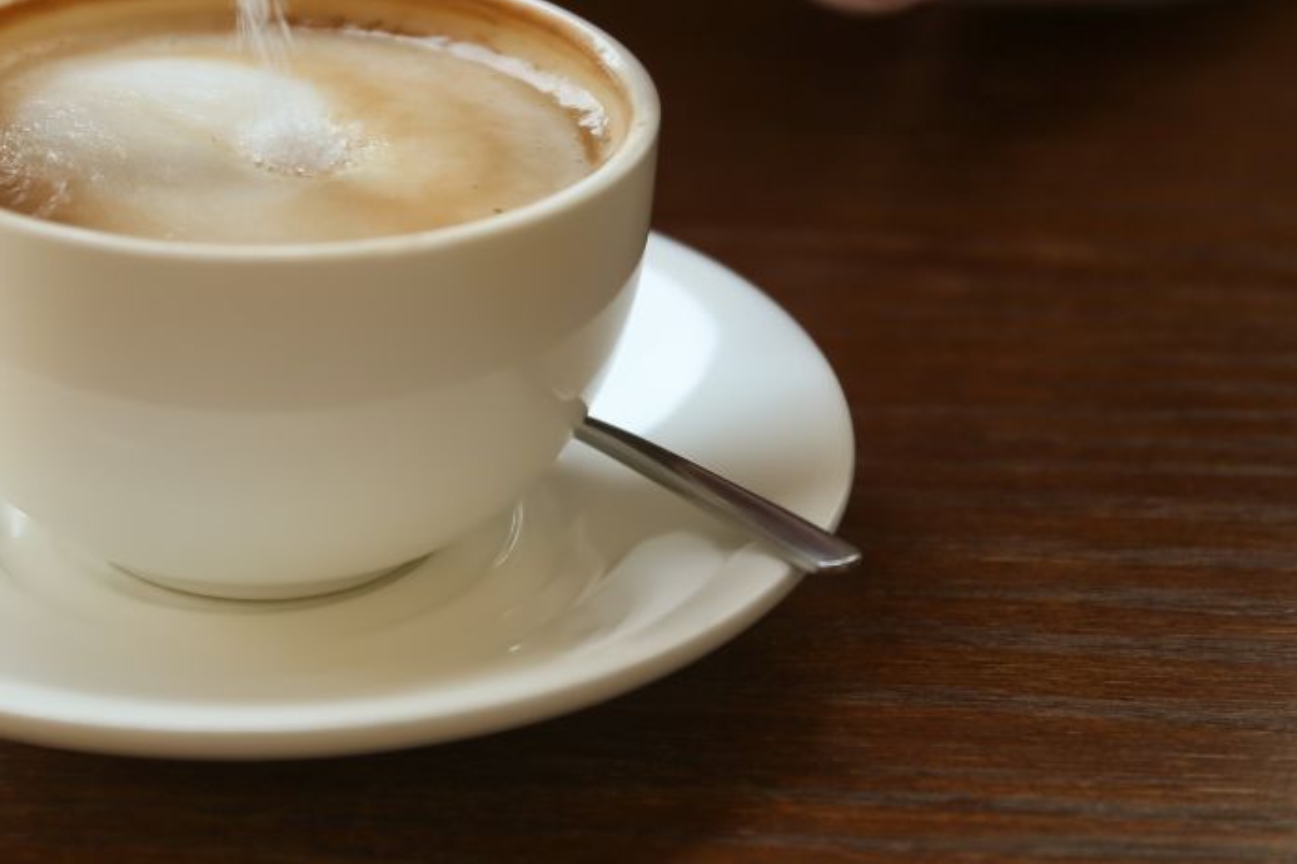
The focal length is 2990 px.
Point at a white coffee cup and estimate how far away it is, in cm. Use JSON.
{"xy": [219, 333], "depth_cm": 34.8}
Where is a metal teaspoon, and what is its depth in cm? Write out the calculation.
Position in the image: (723, 501)
Endpoints: (581, 424), (855, 568)
Size in the image = sqrt((855 - 581)**2 + (568 - 424)**2) = 310 px
Actual size ~ 3.9 cm
Distance from the camera = focal length * actual size / size in the image = 2990 * 3.9 / 310 = 37.6 cm
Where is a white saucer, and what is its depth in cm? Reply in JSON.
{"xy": [217, 668], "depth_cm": 36.0}
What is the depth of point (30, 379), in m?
0.361
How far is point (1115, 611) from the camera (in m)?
0.381
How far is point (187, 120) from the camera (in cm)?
40.4
